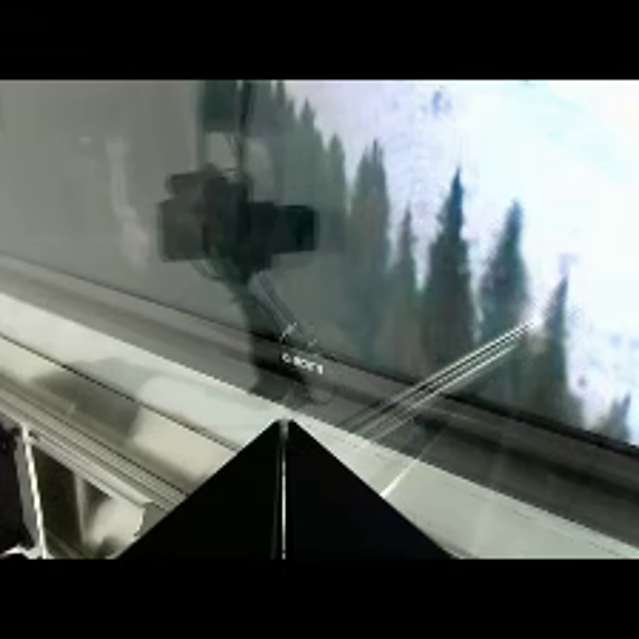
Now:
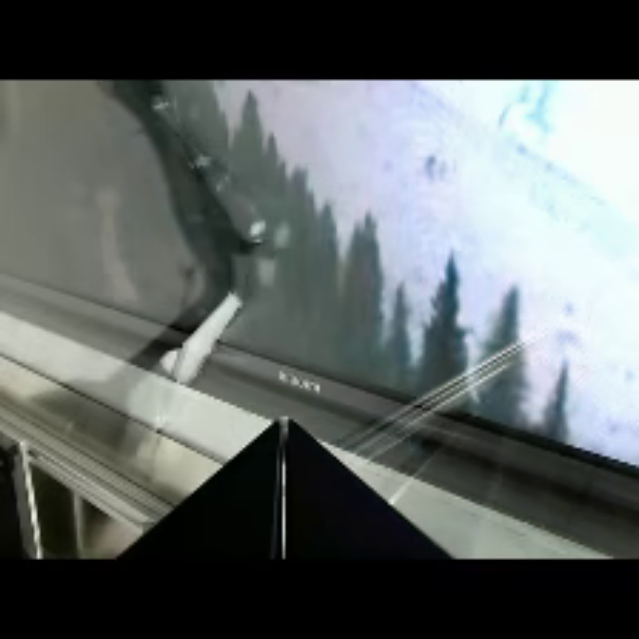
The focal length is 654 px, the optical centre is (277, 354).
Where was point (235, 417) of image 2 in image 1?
[237, 400]
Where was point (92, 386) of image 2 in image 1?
[95, 369]
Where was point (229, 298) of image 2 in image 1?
moved
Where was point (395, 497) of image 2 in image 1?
[398, 480]
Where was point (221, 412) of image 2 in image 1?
[223, 394]
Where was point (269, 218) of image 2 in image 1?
moved
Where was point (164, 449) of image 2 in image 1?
[165, 431]
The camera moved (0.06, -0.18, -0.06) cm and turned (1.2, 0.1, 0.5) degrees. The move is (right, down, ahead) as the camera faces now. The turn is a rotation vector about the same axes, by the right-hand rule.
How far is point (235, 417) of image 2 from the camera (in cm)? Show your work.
Same point in image 1: (237, 400)
Lens distortion: small
Corrected for the turn = (237, 400) rotated by (-1.2, -0.1, -0.5) degrees = (236, 414)
Disparity in y = 414 - 417 = -3 px, too small to triangulate
Depth by eye ≈ 42.8 cm
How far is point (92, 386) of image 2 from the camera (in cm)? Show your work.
Same point in image 1: (95, 369)
Lens distortion: small
Corrected for the turn = (95, 369) rotated by (-1.2, -0.1, -0.5) degrees = (94, 384)
Disparity in x = 94 - 92 = 2 px, too small to triangulate
Depth by eye ≈ 54.3 cm
